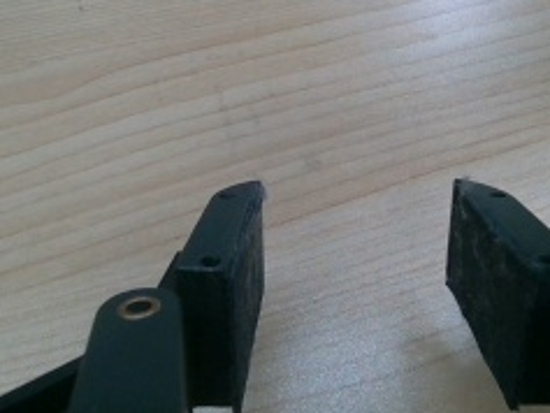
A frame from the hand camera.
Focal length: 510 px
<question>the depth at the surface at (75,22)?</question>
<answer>The depth is 19 centimeters.</answer>
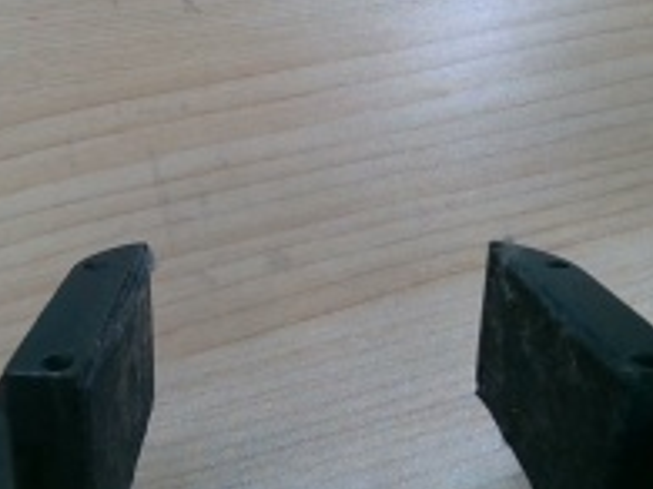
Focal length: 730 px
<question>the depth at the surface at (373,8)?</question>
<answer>The depth is 22 centimeters.</answer>
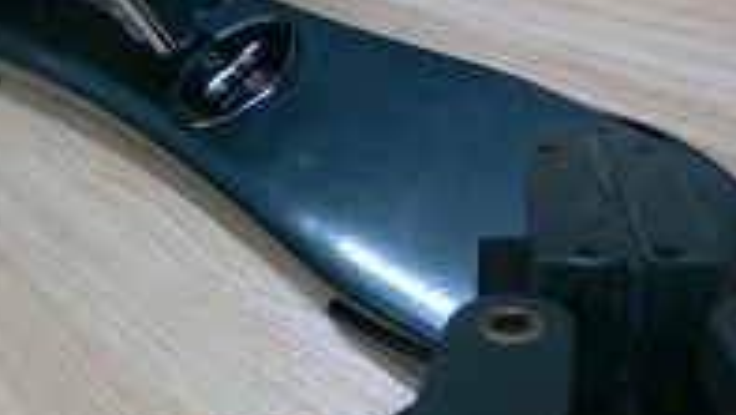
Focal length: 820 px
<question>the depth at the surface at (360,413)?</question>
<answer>The depth is 13 centimeters.</answer>
